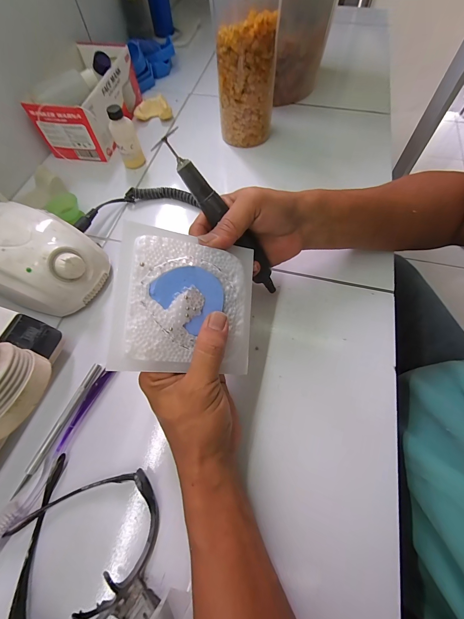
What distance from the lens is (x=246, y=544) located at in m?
0.199

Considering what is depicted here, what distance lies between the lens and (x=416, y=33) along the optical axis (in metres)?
1.075

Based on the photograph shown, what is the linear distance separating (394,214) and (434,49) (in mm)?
1421

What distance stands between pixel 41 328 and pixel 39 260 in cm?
7.7

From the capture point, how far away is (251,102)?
0.418 meters

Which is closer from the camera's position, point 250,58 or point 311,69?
point 250,58

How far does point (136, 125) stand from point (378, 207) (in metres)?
0.471

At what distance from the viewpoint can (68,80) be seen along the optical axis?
419mm

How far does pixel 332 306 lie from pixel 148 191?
323 millimetres

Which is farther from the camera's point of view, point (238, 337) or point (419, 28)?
point (419, 28)

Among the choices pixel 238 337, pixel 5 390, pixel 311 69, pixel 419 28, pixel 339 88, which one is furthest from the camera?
pixel 419 28

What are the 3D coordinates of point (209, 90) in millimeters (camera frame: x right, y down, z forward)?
(-49, -483, 595)

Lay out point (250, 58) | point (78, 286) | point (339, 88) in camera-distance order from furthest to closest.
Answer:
point (339, 88) > point (250, 58) > point (78, 286)

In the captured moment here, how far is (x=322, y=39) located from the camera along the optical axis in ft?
1.562

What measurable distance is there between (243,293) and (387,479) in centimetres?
22.0

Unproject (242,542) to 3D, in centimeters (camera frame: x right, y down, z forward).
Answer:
(0.8, 17.0, 19.8)

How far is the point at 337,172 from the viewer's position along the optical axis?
514mm

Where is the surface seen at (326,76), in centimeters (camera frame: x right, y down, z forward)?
(19.3, -47.9, 55.6)

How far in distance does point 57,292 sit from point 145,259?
0.156m

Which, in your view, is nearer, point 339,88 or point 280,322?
point 280,322

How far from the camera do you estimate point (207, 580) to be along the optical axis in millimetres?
188

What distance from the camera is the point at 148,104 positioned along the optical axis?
20.03 inches

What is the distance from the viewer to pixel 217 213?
26.5 centimetres
